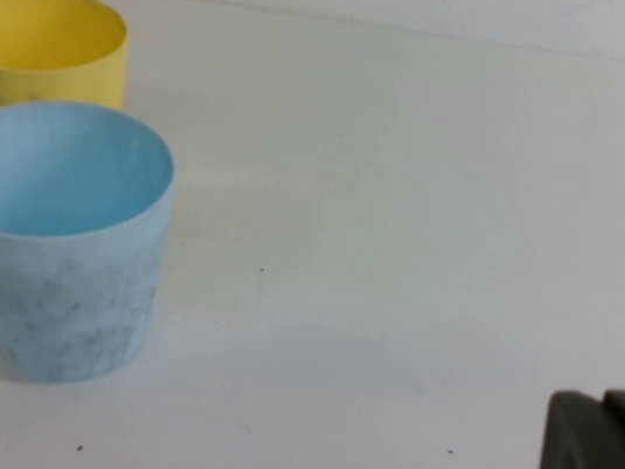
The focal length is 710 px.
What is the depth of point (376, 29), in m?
0.54
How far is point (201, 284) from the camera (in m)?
0.32
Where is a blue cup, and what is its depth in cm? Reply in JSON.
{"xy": [56, 239], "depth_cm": 20.8}
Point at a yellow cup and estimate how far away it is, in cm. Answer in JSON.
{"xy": [39, 55], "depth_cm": 33.8}
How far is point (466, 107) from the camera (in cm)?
47.2
